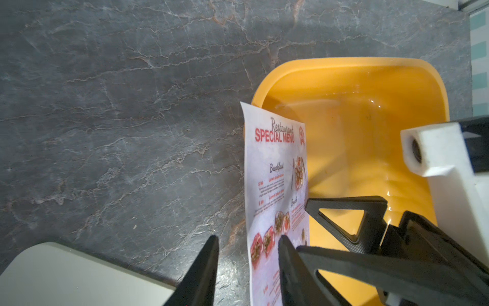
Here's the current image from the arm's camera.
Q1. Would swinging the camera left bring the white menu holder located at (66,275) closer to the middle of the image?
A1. yes

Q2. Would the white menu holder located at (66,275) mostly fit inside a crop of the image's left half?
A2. yes

